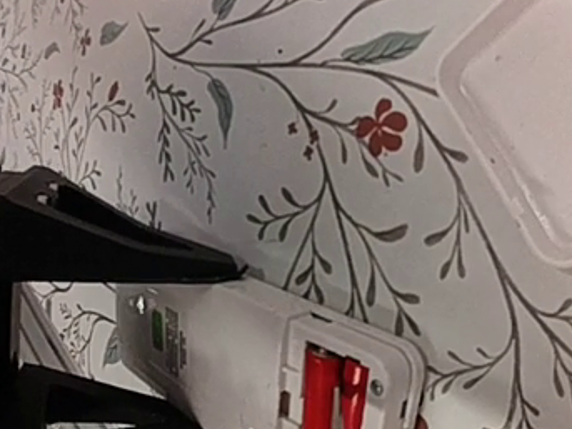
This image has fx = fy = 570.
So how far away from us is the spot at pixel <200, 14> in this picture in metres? 0.209 metres
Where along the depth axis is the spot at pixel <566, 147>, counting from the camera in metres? 0.107 metres
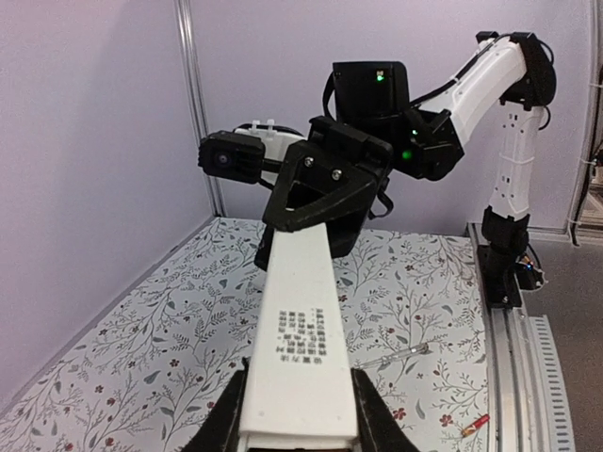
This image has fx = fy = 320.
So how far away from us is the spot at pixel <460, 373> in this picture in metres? 0.385 metres
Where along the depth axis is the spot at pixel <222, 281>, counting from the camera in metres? 0.655 metres
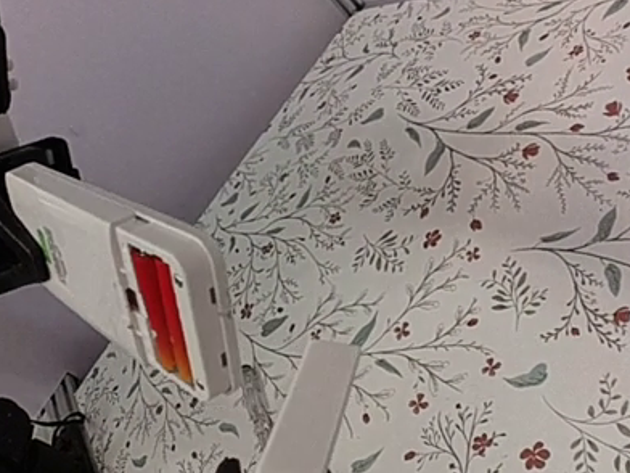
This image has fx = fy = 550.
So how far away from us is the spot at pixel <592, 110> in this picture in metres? 0.381 metres
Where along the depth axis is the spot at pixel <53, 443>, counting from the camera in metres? 0.606 metres
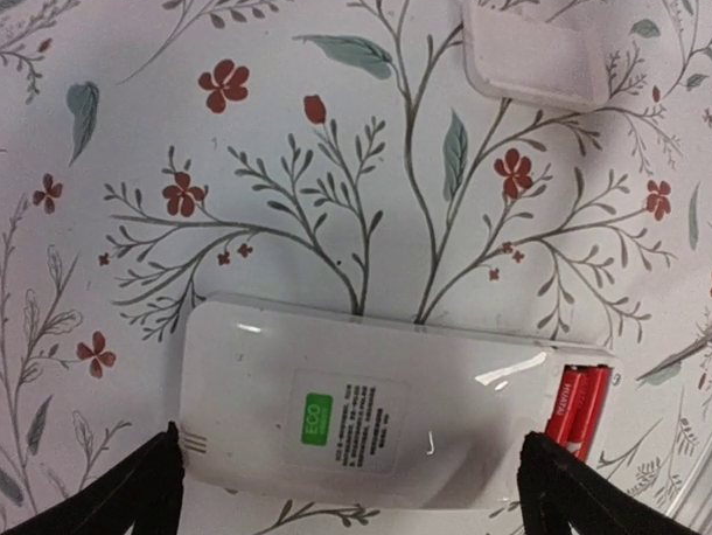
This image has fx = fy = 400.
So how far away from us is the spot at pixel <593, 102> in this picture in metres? 0.123 metres
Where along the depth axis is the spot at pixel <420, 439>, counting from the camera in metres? 0.101 metres
